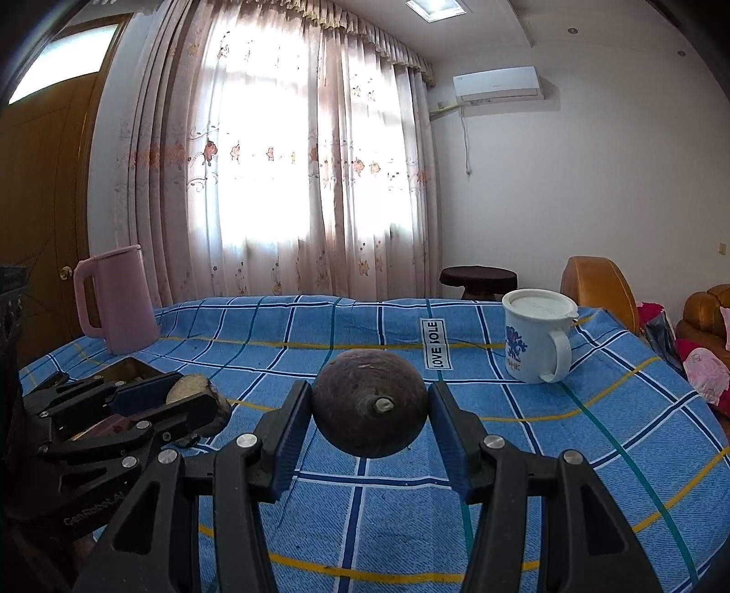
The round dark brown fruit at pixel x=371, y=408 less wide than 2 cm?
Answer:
No
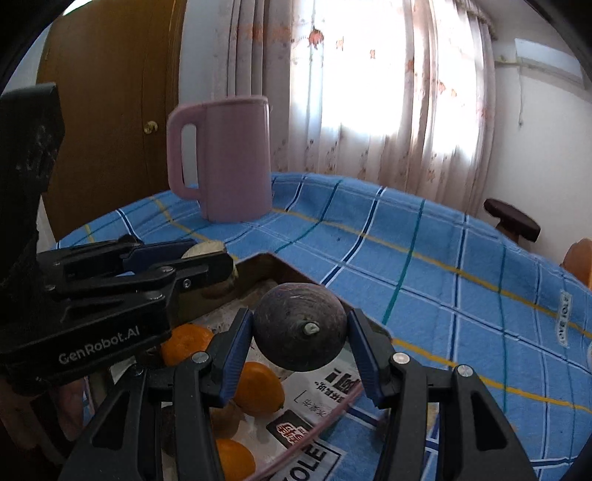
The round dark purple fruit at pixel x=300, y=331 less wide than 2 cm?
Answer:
No
